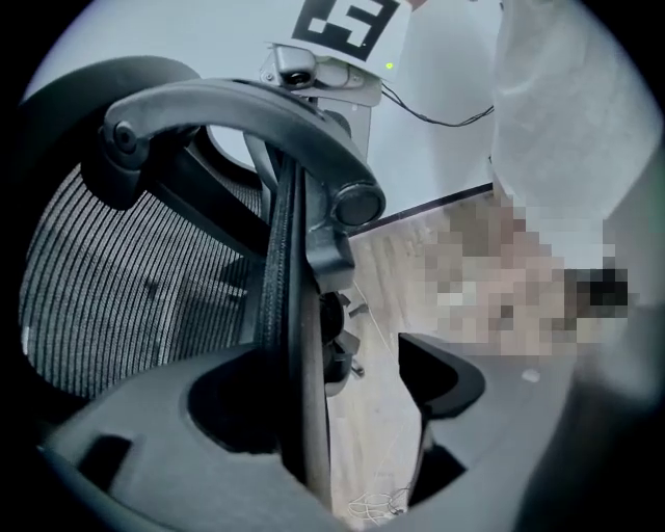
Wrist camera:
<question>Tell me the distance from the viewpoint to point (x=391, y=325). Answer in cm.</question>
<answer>About 87.2cm</answer>
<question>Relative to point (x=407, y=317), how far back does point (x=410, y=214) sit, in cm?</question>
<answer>About 21.3cm</answer>
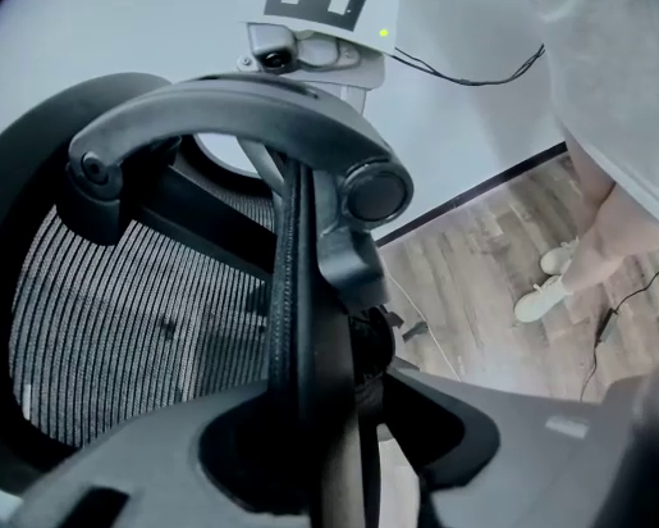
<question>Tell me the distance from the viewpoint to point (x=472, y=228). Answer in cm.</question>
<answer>About 85.7cm</answer>
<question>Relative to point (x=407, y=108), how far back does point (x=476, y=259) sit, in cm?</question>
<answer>About 16.1cm</answer>
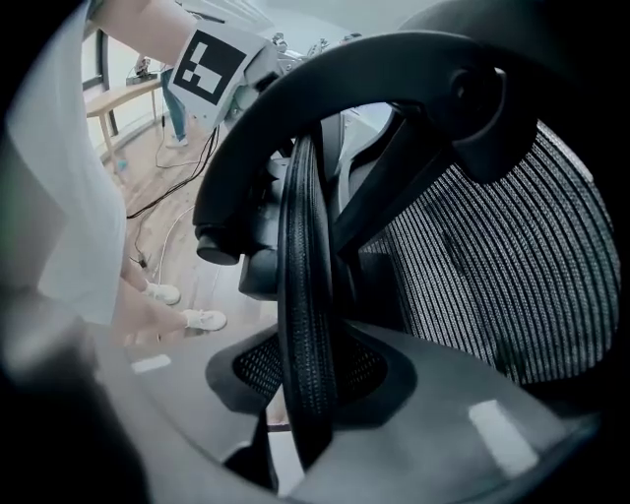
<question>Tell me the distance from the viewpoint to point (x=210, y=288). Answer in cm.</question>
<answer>About 80.4cm</answer>
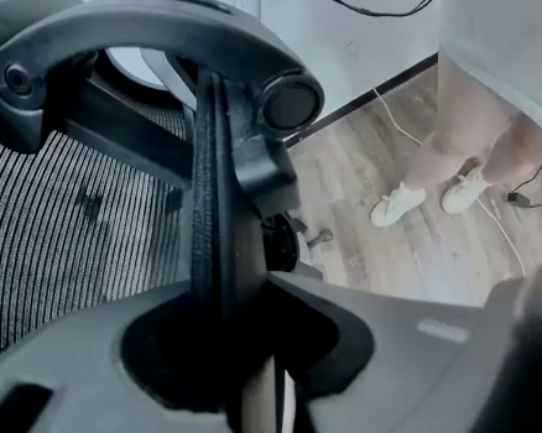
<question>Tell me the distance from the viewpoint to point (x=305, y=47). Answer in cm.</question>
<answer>About 60.8cm</answer>
